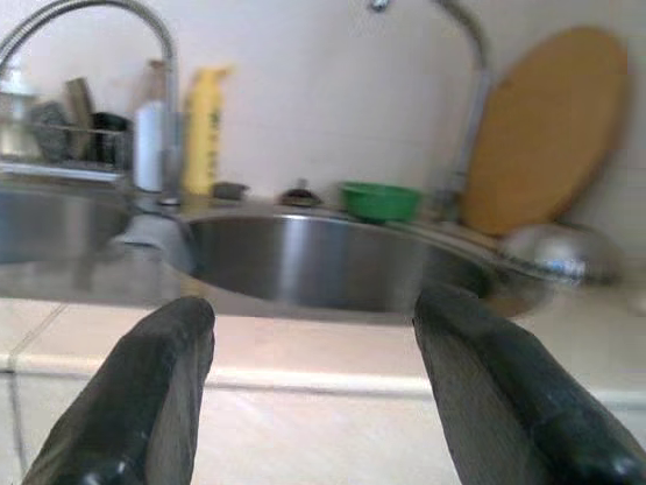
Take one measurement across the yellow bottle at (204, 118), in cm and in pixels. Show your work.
Real span ≈ 18.8 cm
Edges: (194, 192), (211, 68)
Apparent span = √((211 − 194)² + (192 − 68)²) = 125 px
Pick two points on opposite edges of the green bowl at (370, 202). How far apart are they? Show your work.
Real span ≈ 11.4 cm
Edges: (343, 199), (417, 208)
Apparent span = √((417 − 343)² + (208 − 199)²) = 75 px
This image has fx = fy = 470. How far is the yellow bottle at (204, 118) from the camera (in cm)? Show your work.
Distance = focal length × real span / apparent span = 470 × 18.8 / 125 = 70.7 cm
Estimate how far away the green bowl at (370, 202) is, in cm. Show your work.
Distance = focal length × real span / apparent span = 470 × 11.4 / 75 = 71.4 cm
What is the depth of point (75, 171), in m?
0.690
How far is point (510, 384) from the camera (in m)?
0.064
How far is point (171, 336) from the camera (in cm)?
7.7
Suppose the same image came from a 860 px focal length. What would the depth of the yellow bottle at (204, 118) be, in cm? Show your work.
Distance = focal length × real span / apparent span = 860 × 18.8 / 125 = 129.3 cm
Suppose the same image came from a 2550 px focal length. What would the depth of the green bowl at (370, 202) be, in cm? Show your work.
Distance = focal length × real span / apparent span = 2550 × 11.4 / 75 = 387.6 cm
